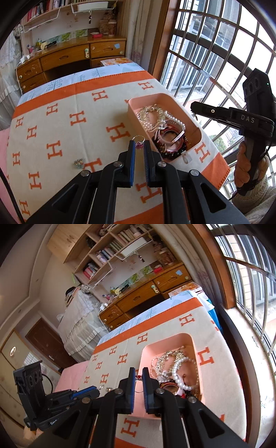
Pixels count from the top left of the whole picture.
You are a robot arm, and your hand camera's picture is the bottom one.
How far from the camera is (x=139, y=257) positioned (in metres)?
0.84

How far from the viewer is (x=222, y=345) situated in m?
0.18

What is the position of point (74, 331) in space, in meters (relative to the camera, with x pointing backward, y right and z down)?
(-1.606, -1.125, -0.196)

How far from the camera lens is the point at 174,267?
692 mm

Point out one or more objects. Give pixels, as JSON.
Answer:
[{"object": "red stone", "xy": [138, 378]}]

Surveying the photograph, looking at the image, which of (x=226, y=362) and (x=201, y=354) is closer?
(x=226, y=362)

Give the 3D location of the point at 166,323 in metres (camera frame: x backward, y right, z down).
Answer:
(-0.359, 0.099, -0.067)

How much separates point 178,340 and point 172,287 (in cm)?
82.4

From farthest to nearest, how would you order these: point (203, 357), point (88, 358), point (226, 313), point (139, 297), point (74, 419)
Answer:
1. point (88, 358)
2. point (139, 297)
3. point (226, 313)
4. point (203, 357)
5. point (74, 419)

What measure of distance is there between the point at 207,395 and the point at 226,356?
88 mm

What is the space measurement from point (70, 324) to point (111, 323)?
3.039 ft

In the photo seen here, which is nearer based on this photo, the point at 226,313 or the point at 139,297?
the point at 226,313

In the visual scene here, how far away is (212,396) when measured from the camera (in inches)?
5.22

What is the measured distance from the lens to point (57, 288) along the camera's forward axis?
4.948 ft

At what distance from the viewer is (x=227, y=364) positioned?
14.6 cm

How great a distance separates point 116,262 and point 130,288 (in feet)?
1.72

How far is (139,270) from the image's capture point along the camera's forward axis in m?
1.23

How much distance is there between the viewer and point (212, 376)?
6.16 inches
